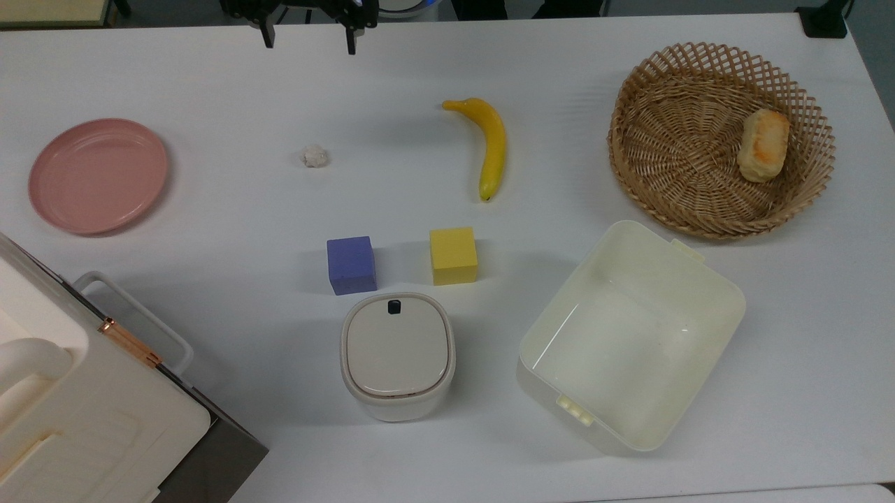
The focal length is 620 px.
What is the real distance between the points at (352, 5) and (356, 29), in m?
0.02
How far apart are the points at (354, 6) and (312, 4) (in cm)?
4.5
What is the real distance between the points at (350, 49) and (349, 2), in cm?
5.2
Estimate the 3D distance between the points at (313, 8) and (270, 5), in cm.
4.1
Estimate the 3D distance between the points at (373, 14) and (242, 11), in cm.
13.2
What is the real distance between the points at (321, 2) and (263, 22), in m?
0.08
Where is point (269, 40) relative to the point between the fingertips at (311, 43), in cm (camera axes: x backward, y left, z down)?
1.8, 4.0, 0.2
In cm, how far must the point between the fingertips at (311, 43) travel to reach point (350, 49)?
4.6
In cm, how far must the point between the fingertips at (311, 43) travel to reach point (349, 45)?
4.7
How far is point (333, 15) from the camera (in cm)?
61.3
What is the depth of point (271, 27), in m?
0.66
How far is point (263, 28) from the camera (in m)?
0.64
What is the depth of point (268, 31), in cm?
65.2
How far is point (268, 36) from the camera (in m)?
0.66
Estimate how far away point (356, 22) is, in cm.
63.1
